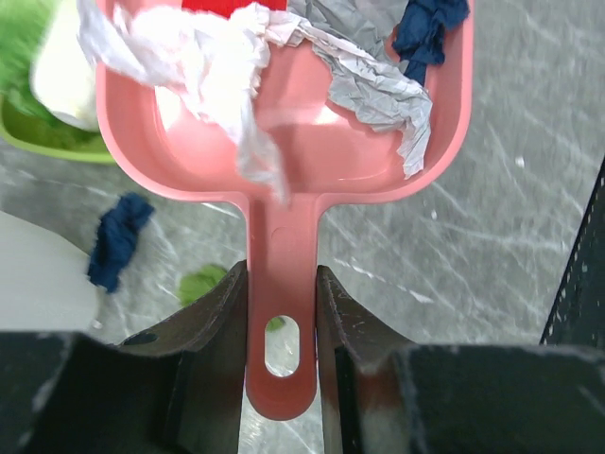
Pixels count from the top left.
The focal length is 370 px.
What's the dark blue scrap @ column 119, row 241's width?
The true width of the dark blue scrap @ column 119, row 241 is 4.7 cm.
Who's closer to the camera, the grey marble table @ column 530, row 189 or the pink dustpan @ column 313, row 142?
Out of the grey marble table @ column 530, row 189 and the pink dustpan @ column 313, row 142, closest to the camera is the pink dustpan.
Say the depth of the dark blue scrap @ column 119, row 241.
The dark blue scrap @ column 119, row 241 has a depth from the camera of 41.8 cm.
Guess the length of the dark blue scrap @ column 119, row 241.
A ruler laid along the dark blue scrap @ column 119, row 241 would read about 11.4 cm.
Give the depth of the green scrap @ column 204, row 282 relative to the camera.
The distance between the lens and the green scrap @ column 204, row 282 is 40.2 cm.
